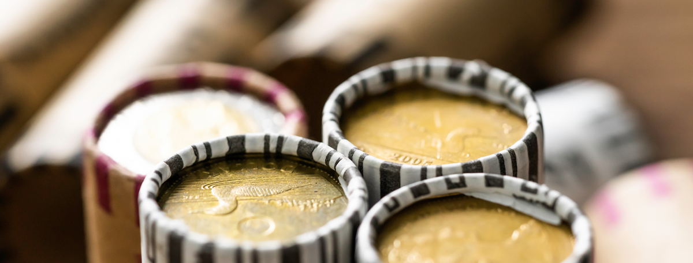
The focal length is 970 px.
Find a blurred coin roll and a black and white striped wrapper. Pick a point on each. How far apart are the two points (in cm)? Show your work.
Blurred coin roll: at (434, 123), depth ~ 13.4 cm
Black and white striped wrapper: at (444, 82), depth ~ 14.2 cm
Gap across the image ~ 0.6 cm
Depth gap = 14.2 - 13.4 = 0.8 cm
Distance = sqrt(gap across the image**2 + depth gap**2) = sqrt(0.6**2 + 0.8**2) = 1.0 cm
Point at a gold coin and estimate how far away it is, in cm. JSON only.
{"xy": [253, 198], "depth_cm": 11.7}
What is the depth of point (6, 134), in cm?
19.5
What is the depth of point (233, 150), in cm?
12.4
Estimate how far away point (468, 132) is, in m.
0.13
